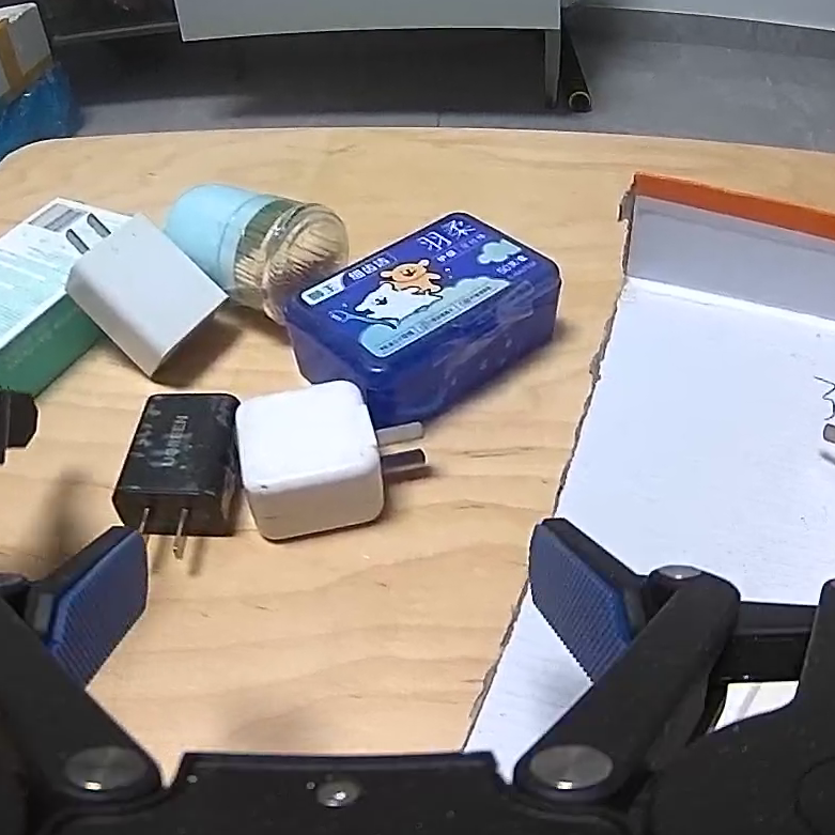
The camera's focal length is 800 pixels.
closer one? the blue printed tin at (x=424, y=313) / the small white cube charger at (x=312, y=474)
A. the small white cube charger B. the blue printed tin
A
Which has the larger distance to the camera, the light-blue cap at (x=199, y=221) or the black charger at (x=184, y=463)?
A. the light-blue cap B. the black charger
A
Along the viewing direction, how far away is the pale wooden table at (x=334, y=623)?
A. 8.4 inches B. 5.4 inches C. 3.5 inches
A
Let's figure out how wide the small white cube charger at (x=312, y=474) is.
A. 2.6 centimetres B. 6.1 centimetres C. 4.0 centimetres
C
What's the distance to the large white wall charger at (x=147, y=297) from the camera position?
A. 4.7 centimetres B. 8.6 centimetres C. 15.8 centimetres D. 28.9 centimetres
D
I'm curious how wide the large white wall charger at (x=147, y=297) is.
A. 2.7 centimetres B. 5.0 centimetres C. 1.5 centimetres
B
